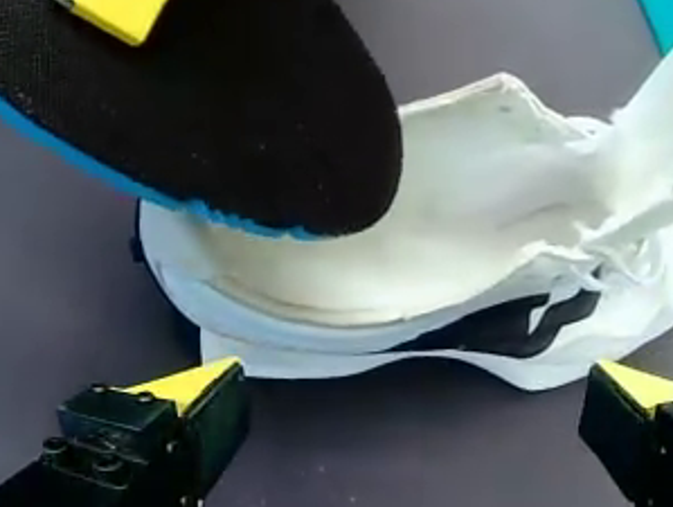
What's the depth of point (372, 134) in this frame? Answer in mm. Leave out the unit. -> 126
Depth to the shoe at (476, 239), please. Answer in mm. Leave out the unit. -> 176
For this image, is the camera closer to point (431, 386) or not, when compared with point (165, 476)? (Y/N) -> N
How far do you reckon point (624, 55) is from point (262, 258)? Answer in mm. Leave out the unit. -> 353
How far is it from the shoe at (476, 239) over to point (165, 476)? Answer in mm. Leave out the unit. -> 140
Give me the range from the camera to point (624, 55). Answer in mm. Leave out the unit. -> 318
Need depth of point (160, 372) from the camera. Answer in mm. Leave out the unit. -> 213
